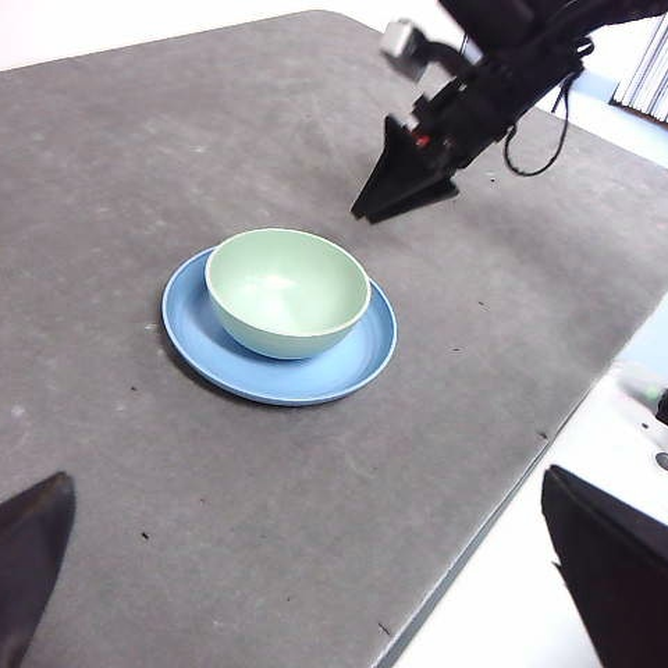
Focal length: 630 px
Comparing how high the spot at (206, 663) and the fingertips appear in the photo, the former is lower.
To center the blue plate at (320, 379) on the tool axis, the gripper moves 0.7 cm to the right and 14.4 cm down.
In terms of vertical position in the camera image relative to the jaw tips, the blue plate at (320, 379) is further up.
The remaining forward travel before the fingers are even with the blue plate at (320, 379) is 36.7 cm.
